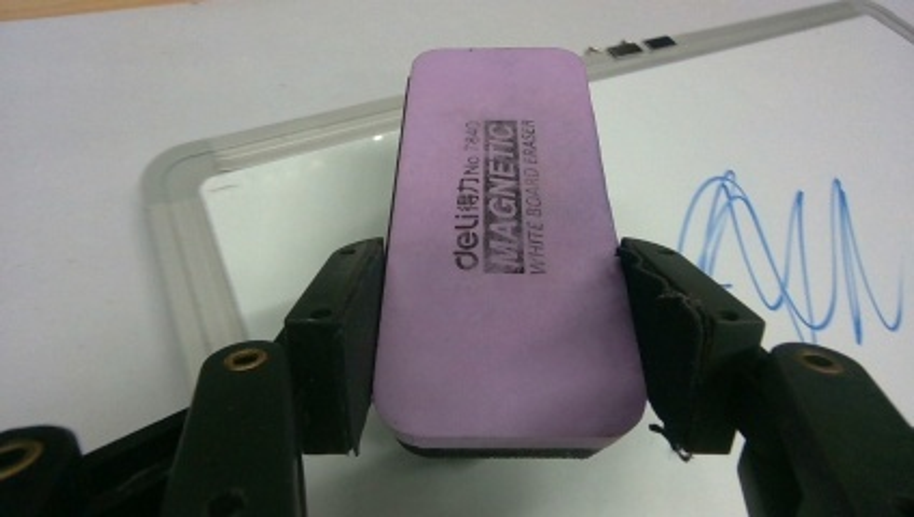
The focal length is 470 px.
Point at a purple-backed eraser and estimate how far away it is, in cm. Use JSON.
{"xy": [509, 365], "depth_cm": 8.0}
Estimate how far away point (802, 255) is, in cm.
18.6
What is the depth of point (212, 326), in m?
0.134
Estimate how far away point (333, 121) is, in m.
0.185
